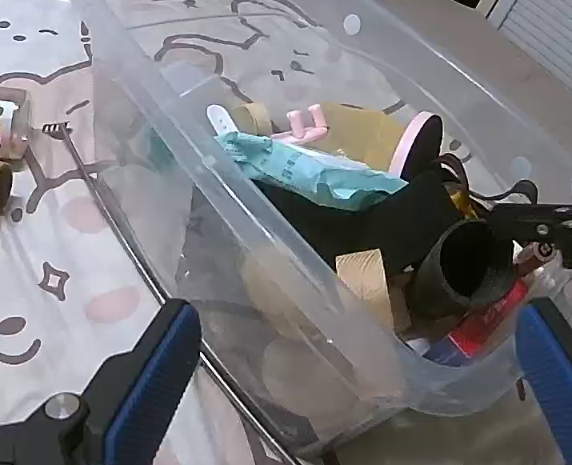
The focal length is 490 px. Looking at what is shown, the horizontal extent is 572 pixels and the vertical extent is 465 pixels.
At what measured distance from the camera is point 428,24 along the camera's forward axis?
95.9 centimetres

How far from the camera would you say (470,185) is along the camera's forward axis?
39.1 cm

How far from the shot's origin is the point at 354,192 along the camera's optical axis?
0.273 m

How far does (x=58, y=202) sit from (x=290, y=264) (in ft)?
0.971

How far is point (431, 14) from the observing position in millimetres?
1001

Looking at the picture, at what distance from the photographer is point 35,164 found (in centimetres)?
42.4

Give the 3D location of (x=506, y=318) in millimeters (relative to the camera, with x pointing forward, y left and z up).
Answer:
(268, -129, -54)

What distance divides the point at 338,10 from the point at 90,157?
28.0 cm

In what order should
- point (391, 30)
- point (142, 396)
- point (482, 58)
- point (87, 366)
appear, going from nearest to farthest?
point (142, 396) < point (87, 366) < point (391, 30) < point (482, 58)

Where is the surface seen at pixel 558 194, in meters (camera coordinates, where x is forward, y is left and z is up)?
(0.333, -0.205, 0.025)

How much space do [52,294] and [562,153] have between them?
404 mm

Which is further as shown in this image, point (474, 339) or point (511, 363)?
point (474, 339)

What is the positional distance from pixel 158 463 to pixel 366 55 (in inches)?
15.00

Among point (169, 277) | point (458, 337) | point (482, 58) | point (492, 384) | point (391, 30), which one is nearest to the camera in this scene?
point (492, 384)

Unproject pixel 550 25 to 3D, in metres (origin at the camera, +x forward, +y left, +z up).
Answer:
(0.981, -0.630, 0.492)

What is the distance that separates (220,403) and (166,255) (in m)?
0.113

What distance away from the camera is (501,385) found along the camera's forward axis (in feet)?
0.605

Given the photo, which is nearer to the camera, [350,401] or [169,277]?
[350,401]

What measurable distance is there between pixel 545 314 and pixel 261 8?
41.5 cm

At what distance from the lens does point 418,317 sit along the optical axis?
25.5 cm

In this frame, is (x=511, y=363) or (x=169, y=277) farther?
(x=169, y=277)

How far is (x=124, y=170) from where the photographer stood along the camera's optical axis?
368 millimetres

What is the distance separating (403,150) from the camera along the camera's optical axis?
331mm
